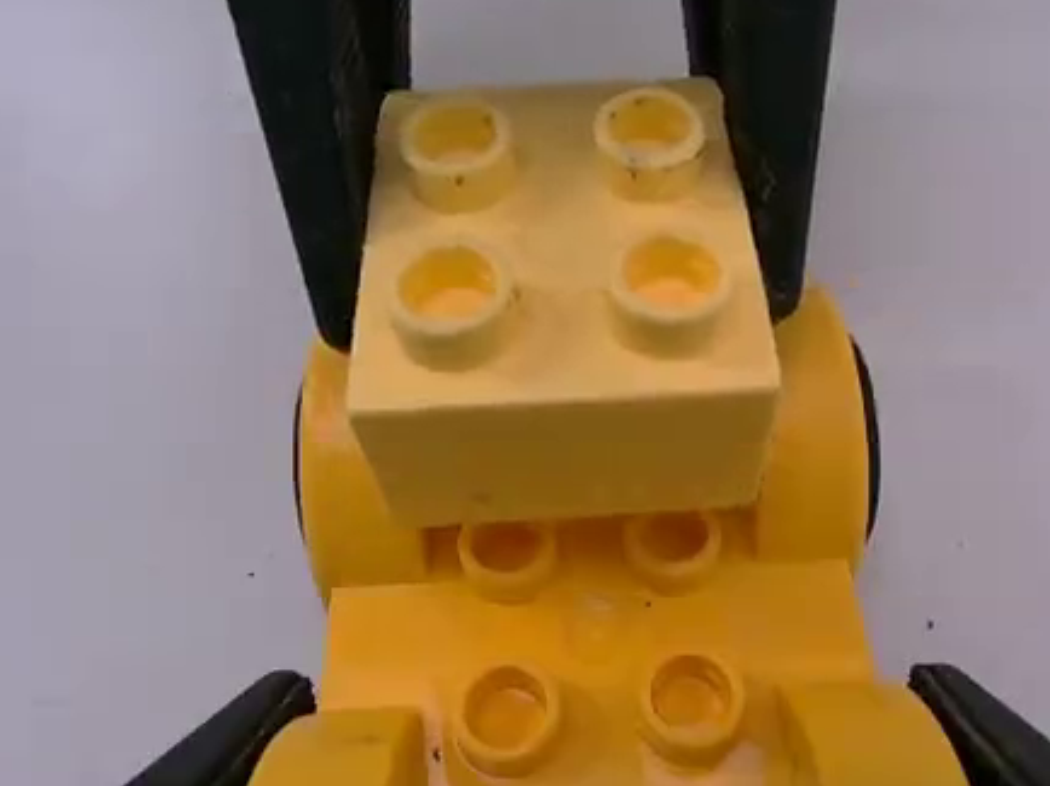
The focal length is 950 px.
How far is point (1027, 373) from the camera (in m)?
0.14
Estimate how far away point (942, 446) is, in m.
0.13
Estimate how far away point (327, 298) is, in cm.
8.3
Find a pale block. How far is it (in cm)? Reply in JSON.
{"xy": [564, 458], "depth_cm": 7.5}
